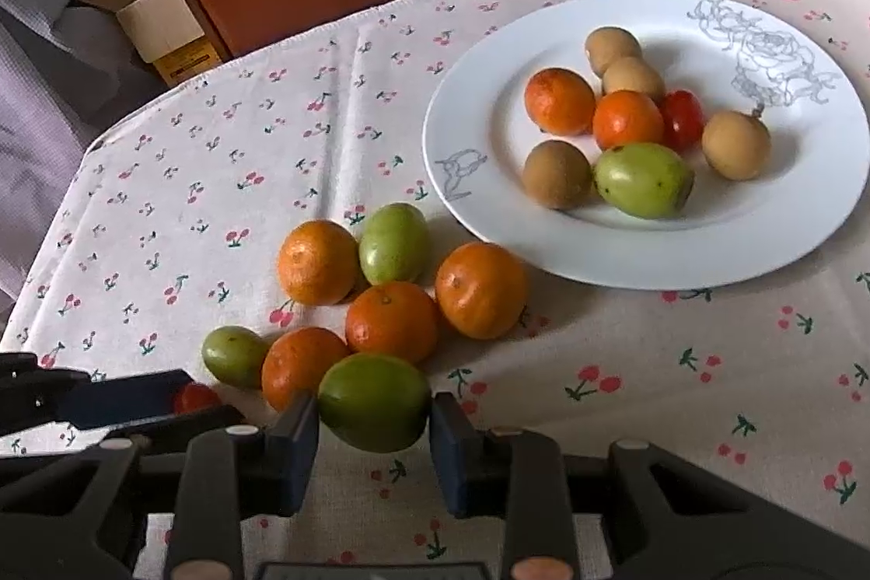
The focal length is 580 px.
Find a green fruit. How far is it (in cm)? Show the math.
Pixel: (374, 402)
Opposite edges: (364, 451), (381, 354)
Size in pixels = sqrt((381 - 364)**2 + (451 - 354)**2) = 98 px
Physical size ~ 2.5 cm
Distance from the camera = focal length * physical size / size in pixels = 580 * 2.5 / 98 = 14.8 cm
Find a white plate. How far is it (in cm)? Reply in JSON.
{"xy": [767, 212], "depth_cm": 17.5}
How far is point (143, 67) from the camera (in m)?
0.591
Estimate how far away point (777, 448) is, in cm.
13.2
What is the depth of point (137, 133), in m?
0.426
